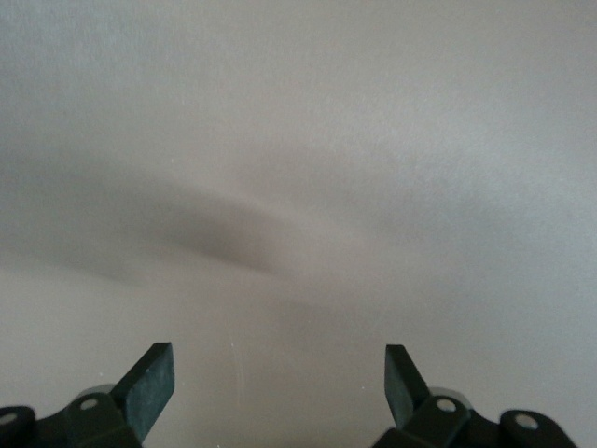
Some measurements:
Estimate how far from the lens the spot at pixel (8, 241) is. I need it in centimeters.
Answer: about 20.1cm
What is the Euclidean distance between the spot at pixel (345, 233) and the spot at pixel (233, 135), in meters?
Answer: about 0.088m
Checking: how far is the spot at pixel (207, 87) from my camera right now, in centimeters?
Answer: about 18.8cm
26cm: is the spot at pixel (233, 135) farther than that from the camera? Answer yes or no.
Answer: no
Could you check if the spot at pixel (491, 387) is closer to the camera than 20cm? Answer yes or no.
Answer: no
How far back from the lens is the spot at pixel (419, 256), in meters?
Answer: about 0.234m
